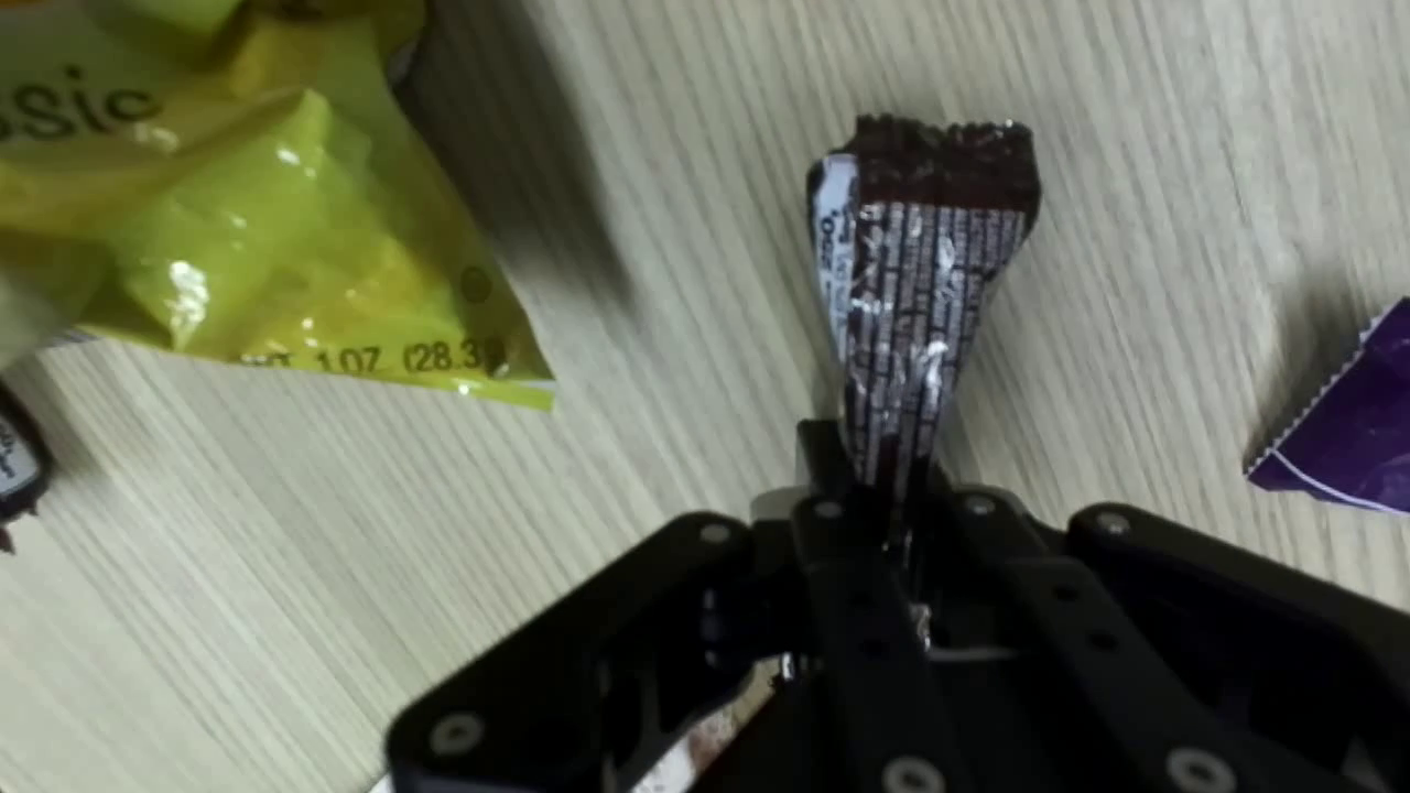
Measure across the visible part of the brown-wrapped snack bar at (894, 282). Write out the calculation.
Physical span ≈ 2.7 cm
Opposite edges: (813, 246), (978, 319)
Apparent span = √((978 - 813)² + (319 - 246)²) = 180 px
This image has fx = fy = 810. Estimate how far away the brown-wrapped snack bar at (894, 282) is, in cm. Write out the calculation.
Depth = focal length × physical span / apparent span = 810 × 2.7 / 180 = 12.2 cm
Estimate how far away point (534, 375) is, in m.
0.150
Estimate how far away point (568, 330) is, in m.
0.185
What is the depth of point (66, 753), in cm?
26.5
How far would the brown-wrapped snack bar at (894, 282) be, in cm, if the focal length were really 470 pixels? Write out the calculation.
Depth = focal length × physical span / apparent span = 470 × 2.7 / 180 = 7.0 cm
